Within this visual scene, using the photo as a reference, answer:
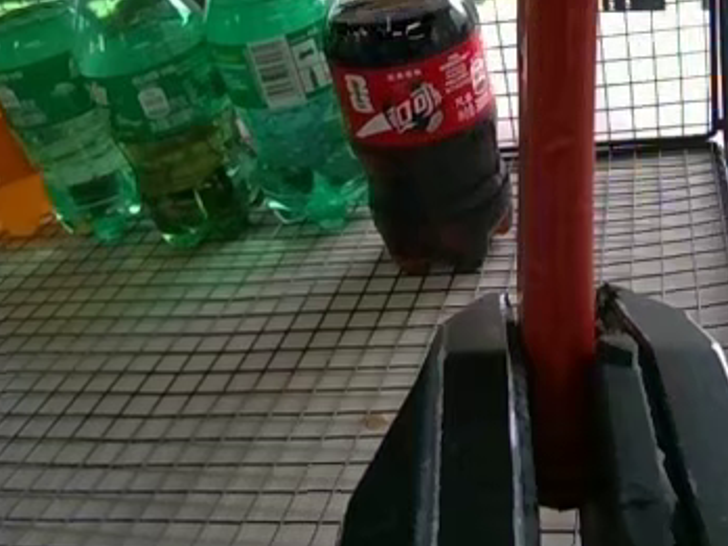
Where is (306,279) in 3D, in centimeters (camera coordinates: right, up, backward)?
(-2.4, -0.2, -37.1)

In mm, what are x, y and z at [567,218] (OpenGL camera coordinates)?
(19, 5, -74)

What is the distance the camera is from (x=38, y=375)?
1.173 ft

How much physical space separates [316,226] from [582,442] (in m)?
0.338

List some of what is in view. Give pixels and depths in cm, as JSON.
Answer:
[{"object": "red bottle opener", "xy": [559, 97], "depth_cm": 7.3}]

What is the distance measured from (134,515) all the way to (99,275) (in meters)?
0.173

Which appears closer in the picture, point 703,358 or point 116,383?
point 703,358

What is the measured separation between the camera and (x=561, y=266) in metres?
0.075

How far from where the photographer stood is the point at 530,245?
0.252 ft

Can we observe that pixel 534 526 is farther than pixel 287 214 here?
No

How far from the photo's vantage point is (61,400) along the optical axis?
33.7cm

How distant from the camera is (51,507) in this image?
0.946 feet

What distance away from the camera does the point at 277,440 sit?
0.938 ft

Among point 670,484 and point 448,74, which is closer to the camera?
point 670,484

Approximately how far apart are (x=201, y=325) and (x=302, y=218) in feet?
0.266

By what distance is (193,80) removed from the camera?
381 mm

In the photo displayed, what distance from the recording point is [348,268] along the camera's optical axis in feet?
1.220
